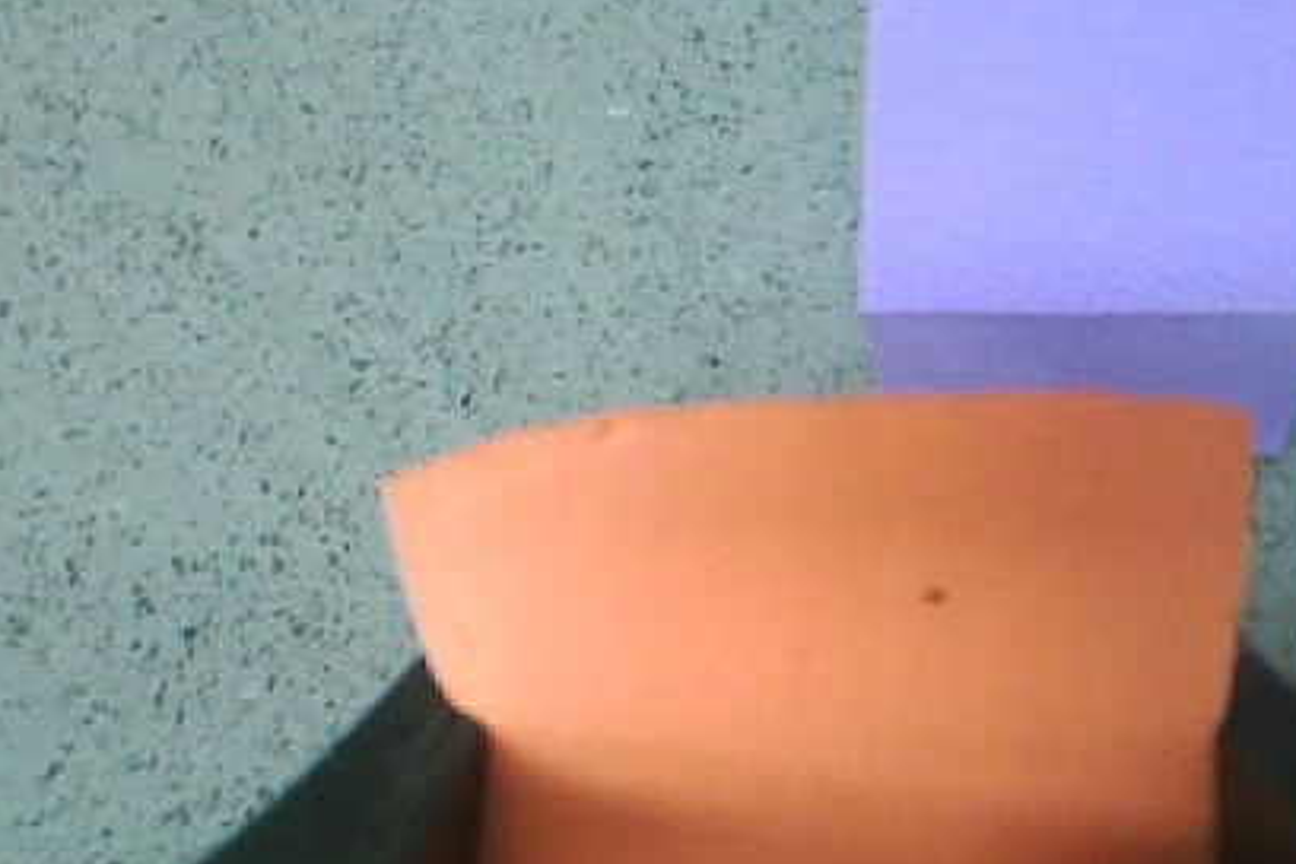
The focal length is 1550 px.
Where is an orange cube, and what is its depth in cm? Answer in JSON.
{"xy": [837, 732], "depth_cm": 9.7}
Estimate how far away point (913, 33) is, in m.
0.210
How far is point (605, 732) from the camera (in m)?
0.098
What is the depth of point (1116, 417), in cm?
10.0
